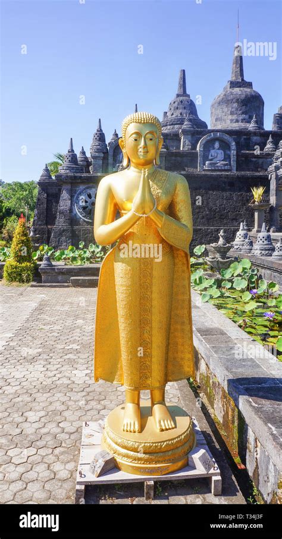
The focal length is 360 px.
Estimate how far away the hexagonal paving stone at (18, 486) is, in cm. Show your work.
Opposite edges: (9, 489), (25, 483)
Physical size ≈ 11.6 cm
Size in the image = √((25 − 9)² + (489 − 483)²) = 17 px
Distance from the camera = focal length × physical size / size in the image = 360 × 11.6 / 17 = 245.6 cm
